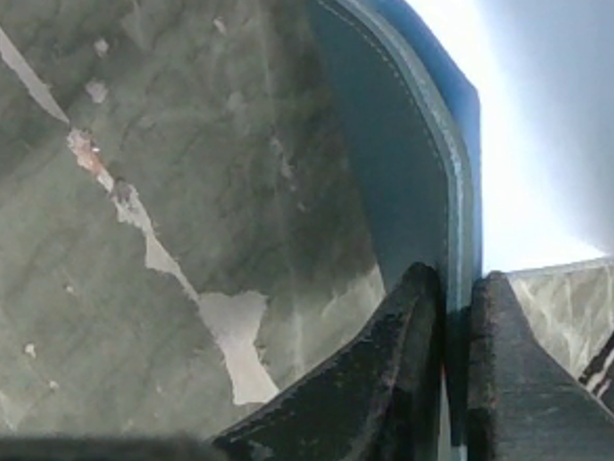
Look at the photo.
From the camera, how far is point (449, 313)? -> About 12.8 cm from the camera.
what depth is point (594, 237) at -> 18.9 cm, roughly.
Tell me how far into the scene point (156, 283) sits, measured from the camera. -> Roughly 20.8 cm from the viewpoint.
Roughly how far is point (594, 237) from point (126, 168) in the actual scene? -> approx 9.9 cm
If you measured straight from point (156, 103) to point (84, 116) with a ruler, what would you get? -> Roughly 1.5 cm.
